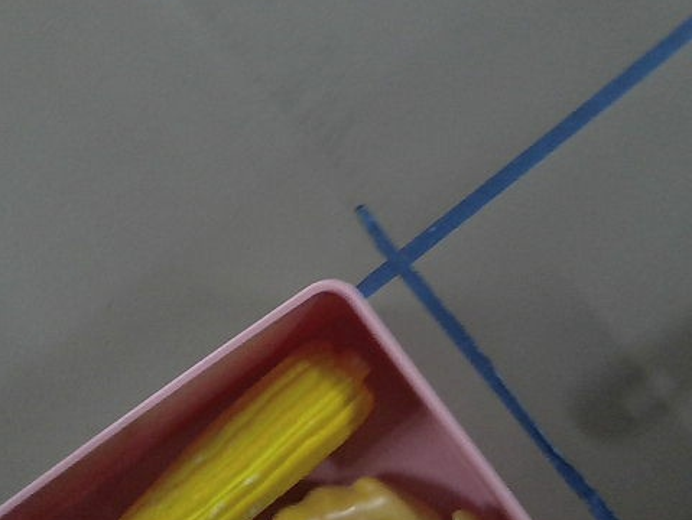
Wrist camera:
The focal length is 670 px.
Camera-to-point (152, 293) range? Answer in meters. Approximately 0.361 metres
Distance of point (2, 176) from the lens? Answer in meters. Approximately 0.366 metres
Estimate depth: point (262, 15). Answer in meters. Approximately 0.362 metres
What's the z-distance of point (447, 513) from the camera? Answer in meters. Approximately 0.343 metres
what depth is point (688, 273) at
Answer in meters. Approximately 0.349 metres
